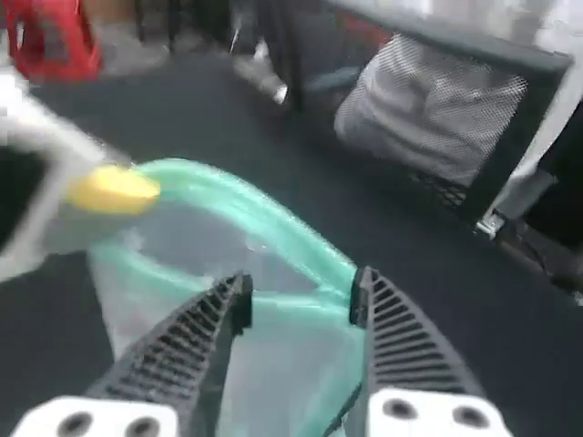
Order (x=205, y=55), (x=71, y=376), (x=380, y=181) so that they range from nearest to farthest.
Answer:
(x=71, y=376)
(x=380, y=181)
(x=205, y=55)

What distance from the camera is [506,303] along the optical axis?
0.381 metres

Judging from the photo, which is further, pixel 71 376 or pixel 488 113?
pixel 488 113

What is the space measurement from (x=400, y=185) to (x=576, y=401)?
0.827 feet

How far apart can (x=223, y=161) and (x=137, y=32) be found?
5.803ft

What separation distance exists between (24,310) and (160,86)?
330 mm

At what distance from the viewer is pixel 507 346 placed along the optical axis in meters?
0.354

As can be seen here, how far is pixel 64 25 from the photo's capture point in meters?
1.496

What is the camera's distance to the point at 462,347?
0.348m

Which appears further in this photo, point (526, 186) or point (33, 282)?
point (526, 186)

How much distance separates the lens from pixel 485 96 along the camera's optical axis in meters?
0.553

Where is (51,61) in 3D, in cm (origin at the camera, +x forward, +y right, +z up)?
(165.7, -93.8, 60.5)

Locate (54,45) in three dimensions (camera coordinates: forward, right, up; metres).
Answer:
(1.727, -0.966, 0.699)

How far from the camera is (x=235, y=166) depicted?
0.460 m

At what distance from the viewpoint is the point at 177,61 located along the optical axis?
58.7 cm

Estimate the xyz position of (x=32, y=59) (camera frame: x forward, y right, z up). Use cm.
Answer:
(165.2, -101.3, 61.2)

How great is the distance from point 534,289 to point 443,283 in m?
0.089

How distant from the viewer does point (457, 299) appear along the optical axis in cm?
37.9

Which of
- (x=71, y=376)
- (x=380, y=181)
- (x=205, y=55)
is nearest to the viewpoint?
(x=71, y=376)

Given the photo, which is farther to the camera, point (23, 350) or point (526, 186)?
point (526, 186)

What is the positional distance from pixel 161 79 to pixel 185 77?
3.1 cm

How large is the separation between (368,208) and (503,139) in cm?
24.5

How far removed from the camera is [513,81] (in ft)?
1.677
